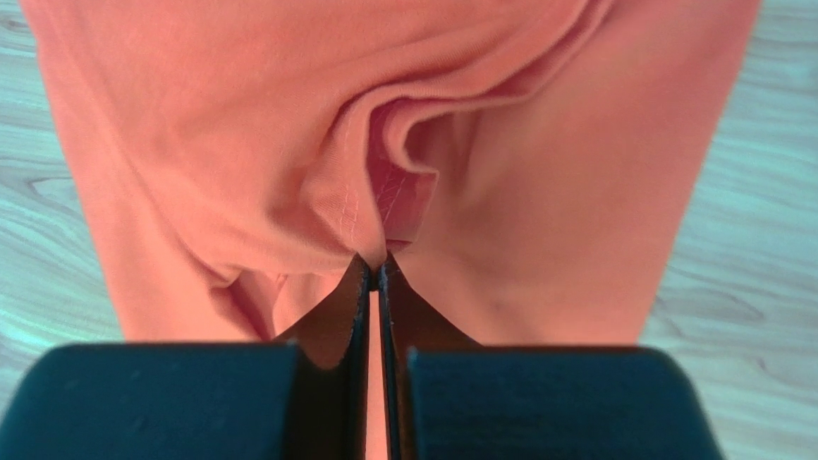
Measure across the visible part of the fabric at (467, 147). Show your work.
Physical span ≈ 22.7 cm
Edge pixels: (63, 147), (706, 147)
Apparent span = 706 − 63 = 643 px
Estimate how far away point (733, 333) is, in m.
0.151
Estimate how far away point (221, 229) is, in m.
0.160
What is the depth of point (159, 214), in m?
0.169
